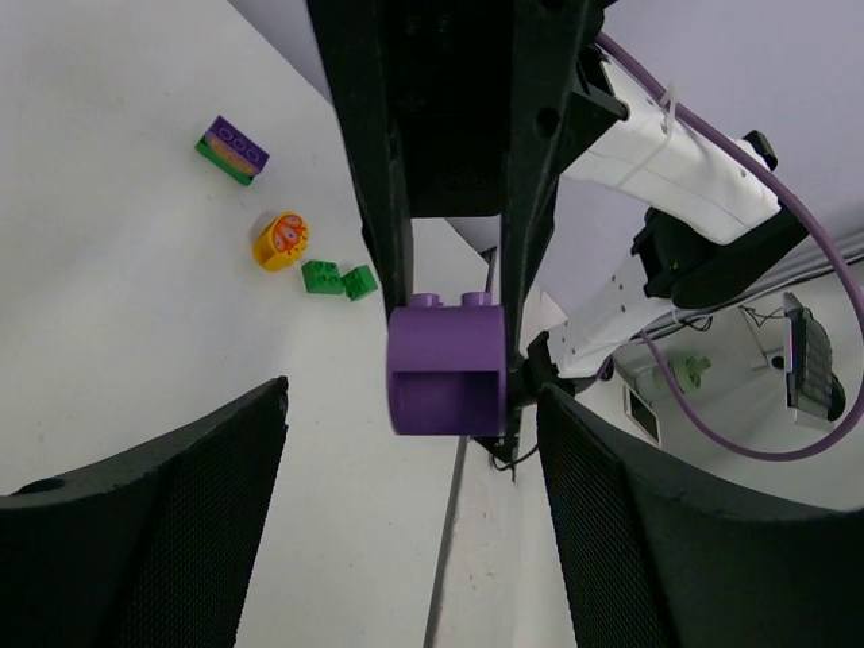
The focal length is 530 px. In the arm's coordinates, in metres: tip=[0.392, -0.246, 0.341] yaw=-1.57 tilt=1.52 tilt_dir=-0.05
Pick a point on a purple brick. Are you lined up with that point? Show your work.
Purple brick: pixel (446, 367)
Where the gripper would land, going straight down: (77, 557)
Offset right in the picture ~ 0.003 m
Offset up in the picture ~ 0.004 m
Picture right, in the arm's axes = (cos(yaw), sin(yaw)) = (cos(-1.57), sin(-1.57)) = (0.001, -1.000)
Picture up, in the arm's axes = (-sin(yaw), cos(yaw)) = (1.000, 0.001)
Move = offset right * picture right + offset up * picture up = 0.003 * (0.001, -1.000) + 0.004 * (1.000, 0.001) = (0.004, -0.003) m
New position = tip + move = (0.392, -0.246) + (0.004, -0.003) = (0.396, -0.249) m
Length of the move = sqrt(0.004**2 + (-0.003)**2) = 0.005 m
Lined up (within 0.02 m)? 0.005 < 0.02, so yes
